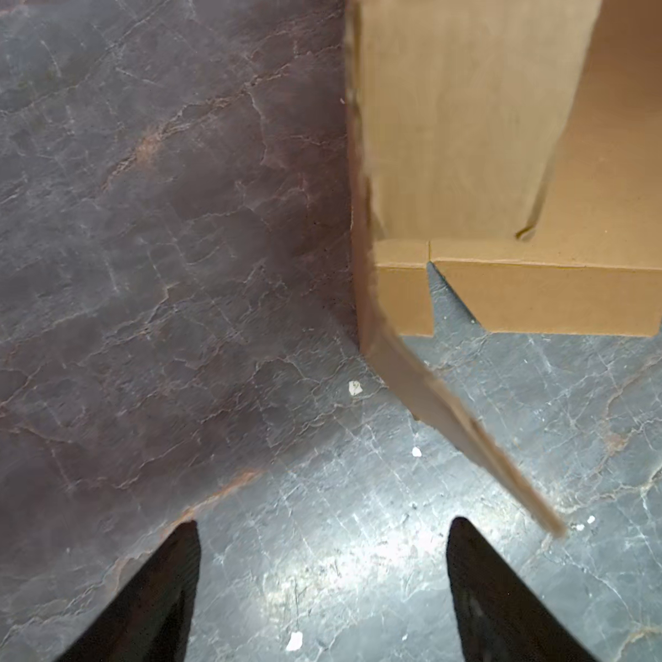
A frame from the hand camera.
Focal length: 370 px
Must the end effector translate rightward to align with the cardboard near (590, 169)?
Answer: yep
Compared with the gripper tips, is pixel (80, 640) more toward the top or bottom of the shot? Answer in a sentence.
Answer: Pixel (80, 640) is nearer the bottom of the shot than the gripper tips.
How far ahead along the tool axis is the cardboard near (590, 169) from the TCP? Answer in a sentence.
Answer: The fingertips would come level with the cardboard near (590, 169) after a forward move of 6.4 in.
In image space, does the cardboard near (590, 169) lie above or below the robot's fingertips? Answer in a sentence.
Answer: In the picture, the cardboard near (590, 169) is above the robot's fingertips.
